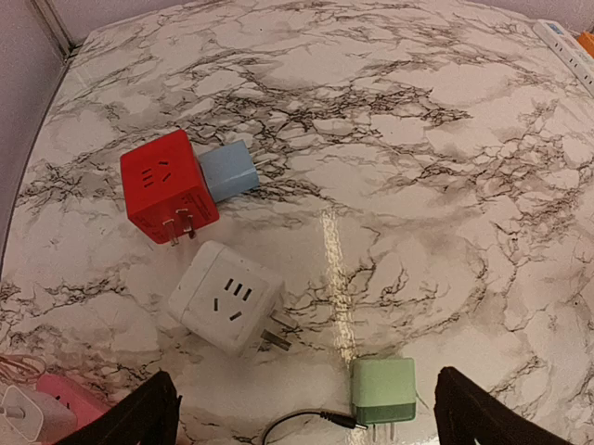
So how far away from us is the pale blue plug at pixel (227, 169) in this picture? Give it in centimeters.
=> It's roughly 24.6cm from the lens.
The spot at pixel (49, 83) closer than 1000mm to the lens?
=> yep
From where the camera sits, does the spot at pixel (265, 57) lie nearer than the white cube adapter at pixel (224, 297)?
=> nope
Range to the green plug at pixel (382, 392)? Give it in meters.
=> Around 0.181m.
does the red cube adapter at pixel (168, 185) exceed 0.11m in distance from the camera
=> yep
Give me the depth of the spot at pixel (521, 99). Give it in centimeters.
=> About 32.5cm from the camera.
